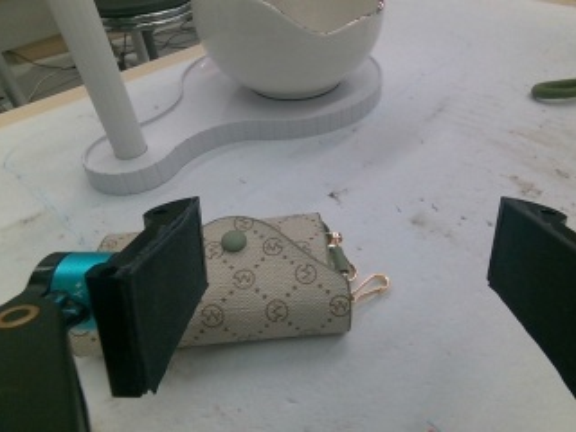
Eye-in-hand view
From the lens, the white stand @ 229,116 is about 0.283 m away.
Relative to the camera, the small beige monogram pouch @ 279,285 sits at a depth of 0.153 m.
From where the picture was taken, the spot at 558,130 is about 0.269 m away.
Relative to the camera, the spot at 305,355 sits at a depth of 0.160 m.
